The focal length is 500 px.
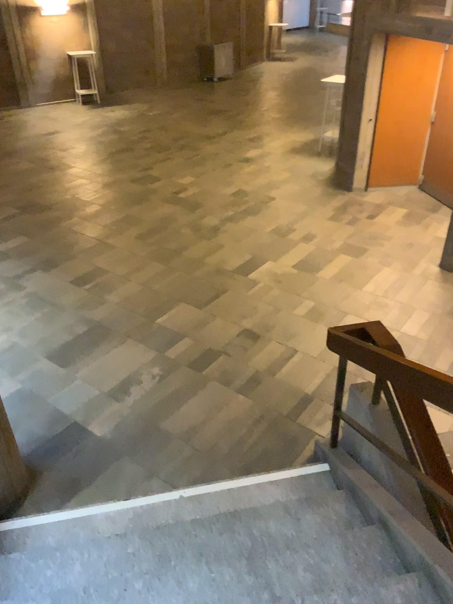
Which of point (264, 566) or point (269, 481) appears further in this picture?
point (269, 481)

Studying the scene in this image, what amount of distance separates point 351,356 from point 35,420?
91.2 inches

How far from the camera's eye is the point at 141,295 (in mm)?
4996

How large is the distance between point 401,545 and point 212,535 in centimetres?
89

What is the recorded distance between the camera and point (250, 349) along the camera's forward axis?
423cm

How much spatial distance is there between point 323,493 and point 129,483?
116 cm

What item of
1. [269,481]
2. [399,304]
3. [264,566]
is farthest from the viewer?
[399,304]

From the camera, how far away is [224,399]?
12.3 ft

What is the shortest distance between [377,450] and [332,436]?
28 centimetres

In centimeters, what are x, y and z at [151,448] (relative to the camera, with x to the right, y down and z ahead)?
(-49, 101, 332)

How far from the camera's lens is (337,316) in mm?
4605

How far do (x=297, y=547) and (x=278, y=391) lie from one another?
1.55 metres

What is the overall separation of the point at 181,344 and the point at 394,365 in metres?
2.45

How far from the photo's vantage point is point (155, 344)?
4.30 meters

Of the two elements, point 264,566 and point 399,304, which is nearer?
point 264,566

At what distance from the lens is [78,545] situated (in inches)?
98.3

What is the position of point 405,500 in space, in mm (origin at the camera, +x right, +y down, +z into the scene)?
(913, 1037, 2539)

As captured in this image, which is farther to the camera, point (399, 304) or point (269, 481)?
point (399, 304)

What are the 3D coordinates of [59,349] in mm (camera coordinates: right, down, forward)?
(-1412, 456, 4250)

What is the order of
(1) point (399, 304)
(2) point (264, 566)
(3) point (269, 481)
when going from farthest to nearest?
1. (1) point (399, 304)
2. (3) point (269, 481)
3. (2) point (264, 566)

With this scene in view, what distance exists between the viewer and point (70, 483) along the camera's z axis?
307 centimetres

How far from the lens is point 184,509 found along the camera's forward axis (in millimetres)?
2777

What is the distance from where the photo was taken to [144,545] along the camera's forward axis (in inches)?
96.6
